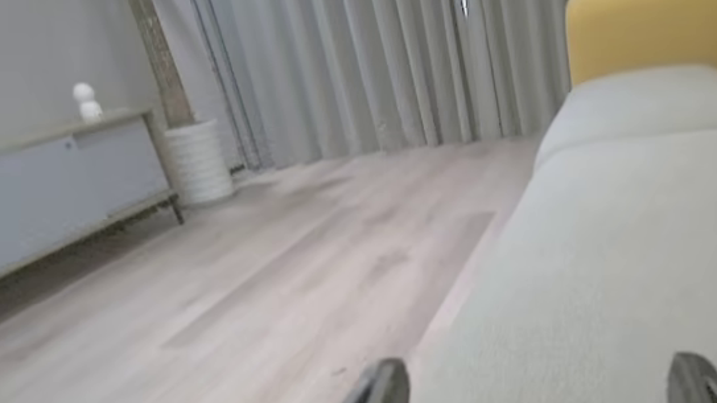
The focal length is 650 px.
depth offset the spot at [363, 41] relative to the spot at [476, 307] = 9.8 ft
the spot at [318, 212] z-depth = 9.2 ft
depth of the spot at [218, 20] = 13.0 ft
